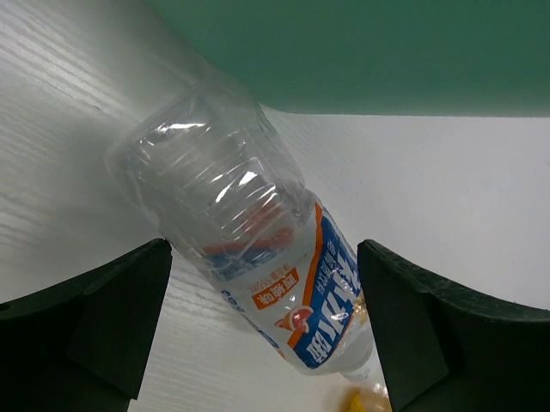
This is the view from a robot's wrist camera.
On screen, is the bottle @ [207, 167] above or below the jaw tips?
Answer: Above
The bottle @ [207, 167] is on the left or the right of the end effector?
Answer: Left
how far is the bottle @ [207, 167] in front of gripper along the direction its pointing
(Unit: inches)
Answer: About 1.6 inches
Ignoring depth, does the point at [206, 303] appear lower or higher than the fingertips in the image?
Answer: Lower
